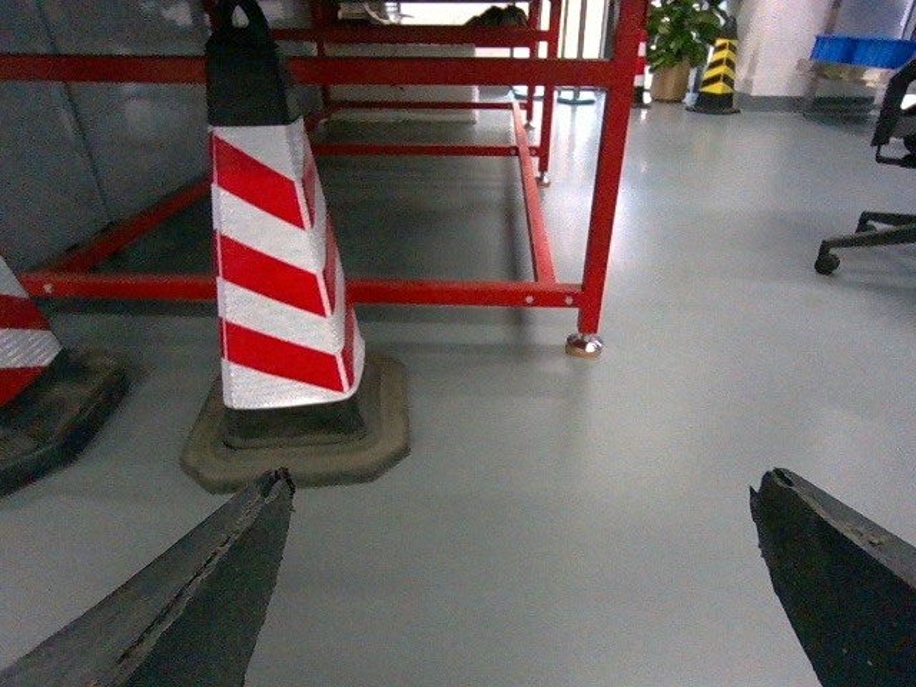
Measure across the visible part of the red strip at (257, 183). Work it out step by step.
True size ≈ 5.2 cm
Endpoints: (248, 201), (267, 168)
Size in pixels = √((267 - 248)² + (201 - 168)²) = 38 px
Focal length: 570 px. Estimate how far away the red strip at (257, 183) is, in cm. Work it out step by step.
Distance = focal length · true size / size in pixels = 570 · 5.2 / 38 = 78.0 cm
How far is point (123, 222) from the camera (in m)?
1.690
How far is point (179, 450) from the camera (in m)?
0.963
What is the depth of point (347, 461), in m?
0.900
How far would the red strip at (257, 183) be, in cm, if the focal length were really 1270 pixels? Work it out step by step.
Distance = focal length · true size / size in pixels = 1270 · 5.2 / 38 = 173.8 cm
